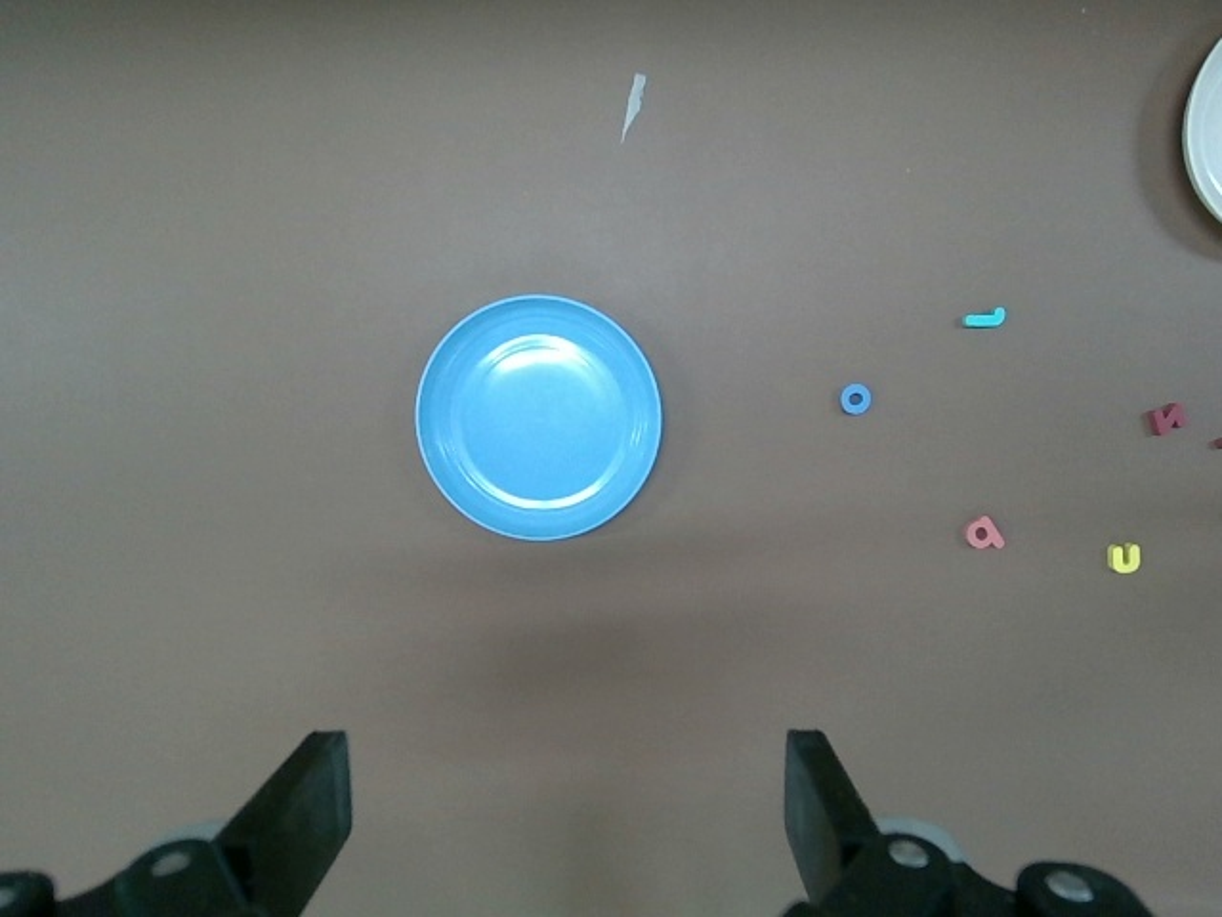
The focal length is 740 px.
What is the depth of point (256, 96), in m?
0.586
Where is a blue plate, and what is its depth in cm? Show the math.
Location: (537, 400)
Endpoints: (452, 330), (626, 505)
Size in pixels = √((626 − 452)² + (505 − 330)²) = 247 px
Actual size ≈ 19.9 cm
Distance = focal length × actual size ÷ size in pixels = 740 × 19.9 ÷ 247 = 59.6 cm
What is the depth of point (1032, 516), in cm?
63.1
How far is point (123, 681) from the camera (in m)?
0.648
